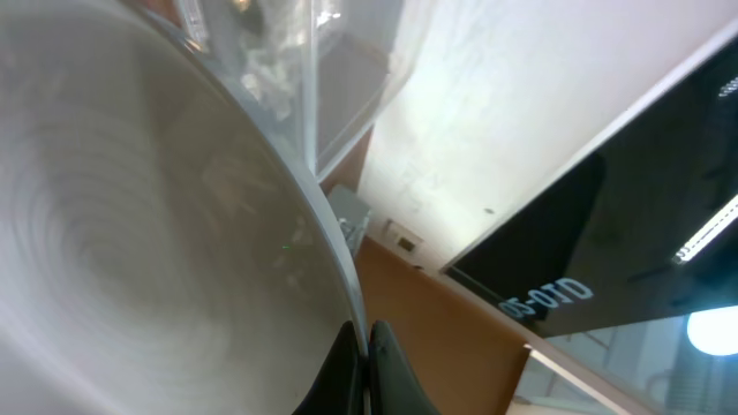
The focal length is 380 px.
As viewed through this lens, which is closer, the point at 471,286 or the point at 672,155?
the point at 672,155

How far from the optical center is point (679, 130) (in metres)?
0.501

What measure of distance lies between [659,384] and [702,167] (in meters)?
1.021

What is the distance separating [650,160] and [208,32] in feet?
2.014

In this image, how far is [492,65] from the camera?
578mm

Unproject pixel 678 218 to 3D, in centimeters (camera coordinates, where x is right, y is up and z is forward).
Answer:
(50.6, -1.6, 60.7)

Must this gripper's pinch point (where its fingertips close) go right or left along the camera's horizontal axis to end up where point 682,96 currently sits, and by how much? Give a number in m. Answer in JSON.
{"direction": "right", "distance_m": 0.395}

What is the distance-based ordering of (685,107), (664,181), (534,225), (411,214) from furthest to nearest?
(411,214) → (534,225) → (664,181) → (685,107)

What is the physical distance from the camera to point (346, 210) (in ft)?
2.803

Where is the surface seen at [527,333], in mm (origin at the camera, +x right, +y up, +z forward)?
(534, -425, 1262)

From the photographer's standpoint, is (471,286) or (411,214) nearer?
(411,214)

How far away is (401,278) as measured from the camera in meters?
1.309

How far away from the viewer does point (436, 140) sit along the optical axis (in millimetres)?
783

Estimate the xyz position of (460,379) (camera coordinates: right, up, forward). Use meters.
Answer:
(0.291, -0.550, 1.196)

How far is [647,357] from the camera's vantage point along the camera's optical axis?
1.195 meters

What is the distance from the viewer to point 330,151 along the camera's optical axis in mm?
354

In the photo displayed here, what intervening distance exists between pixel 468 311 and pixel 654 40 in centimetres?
101.1

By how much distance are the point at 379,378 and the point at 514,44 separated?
0.575 metres

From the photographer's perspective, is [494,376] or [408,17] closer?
[408,17]

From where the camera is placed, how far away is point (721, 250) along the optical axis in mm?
610

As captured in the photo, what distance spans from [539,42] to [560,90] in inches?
3.26

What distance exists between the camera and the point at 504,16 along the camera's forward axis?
1.675 ft

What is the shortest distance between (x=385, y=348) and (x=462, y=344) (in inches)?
50.23

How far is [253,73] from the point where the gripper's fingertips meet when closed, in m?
0.242

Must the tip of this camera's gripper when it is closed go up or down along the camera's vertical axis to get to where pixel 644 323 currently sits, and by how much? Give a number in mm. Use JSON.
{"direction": "down", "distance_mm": 240}

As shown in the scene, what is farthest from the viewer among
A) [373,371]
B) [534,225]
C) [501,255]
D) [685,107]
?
[501,255]

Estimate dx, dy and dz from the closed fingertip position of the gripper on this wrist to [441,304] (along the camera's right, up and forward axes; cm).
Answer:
(24.5, -29.7, 119.0)
